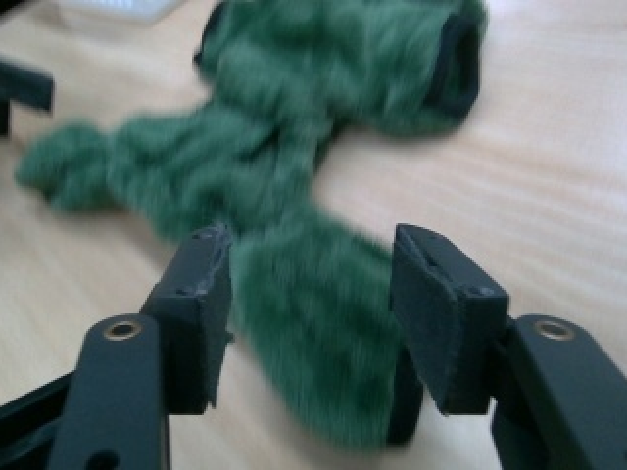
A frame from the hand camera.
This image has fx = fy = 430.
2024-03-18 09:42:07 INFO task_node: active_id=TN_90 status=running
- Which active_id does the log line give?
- The active_id is TN_90.
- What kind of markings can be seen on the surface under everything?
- It has light, streaky wood grain.
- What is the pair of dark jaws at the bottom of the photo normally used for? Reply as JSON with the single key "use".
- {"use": "gripping and holding objects"}
- Please tell me the depth of the surface at (530, 32) as seen from the camera. Use centimeters.
- About 24.1 centimetres.
- From the camera, how far is the point seen at (318, 324)? Use centimeters.
- About 13.7 centimetres.
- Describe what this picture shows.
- A dark gripper is open over a fuzzy green item with black edging that lies on a pale wooden surface.
- What distance separates the surface at (85, 106) from the camera? Use centimeters.
- About 29.4 centimetres.
